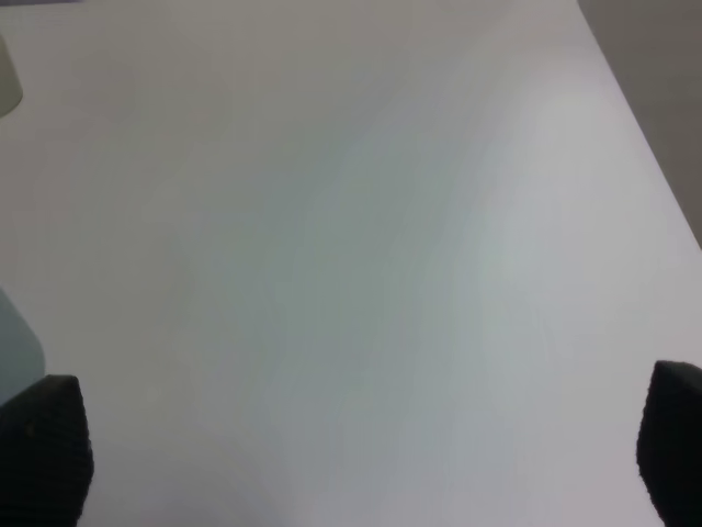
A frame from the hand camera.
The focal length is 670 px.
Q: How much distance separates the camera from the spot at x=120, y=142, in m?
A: 0.420 meters
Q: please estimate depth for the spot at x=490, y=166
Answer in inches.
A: 17.0 inches
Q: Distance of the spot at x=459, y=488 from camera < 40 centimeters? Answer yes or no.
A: yes
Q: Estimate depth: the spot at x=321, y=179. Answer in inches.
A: 16.3 inches
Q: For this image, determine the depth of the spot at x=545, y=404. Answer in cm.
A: 33.1 centimeters
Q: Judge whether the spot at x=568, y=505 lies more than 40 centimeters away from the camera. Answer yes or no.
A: no
